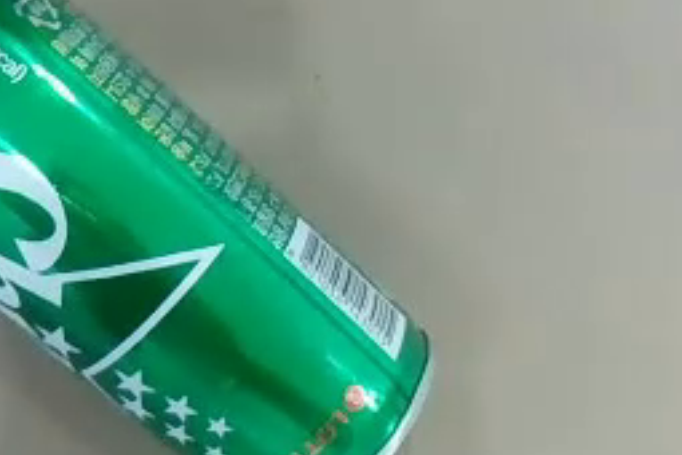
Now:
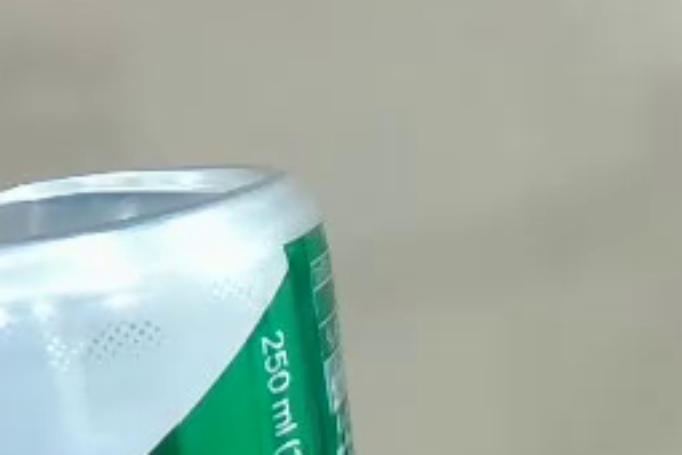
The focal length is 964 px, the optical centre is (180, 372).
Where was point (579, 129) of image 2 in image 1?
out of view
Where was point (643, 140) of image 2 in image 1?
out of view
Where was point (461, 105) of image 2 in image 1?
out of view
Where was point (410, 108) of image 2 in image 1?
[632, 346]
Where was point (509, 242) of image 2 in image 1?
out of view
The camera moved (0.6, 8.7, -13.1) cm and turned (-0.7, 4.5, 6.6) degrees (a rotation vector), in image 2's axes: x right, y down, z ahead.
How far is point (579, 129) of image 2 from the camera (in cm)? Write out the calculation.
Same point in image 1: out of view, so can't triangulate
Depth ≈ 40.4 cm
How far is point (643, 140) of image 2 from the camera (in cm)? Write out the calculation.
Same point in image 1: out of view, so can't triangulate
Depth ≈ 41.2 cm
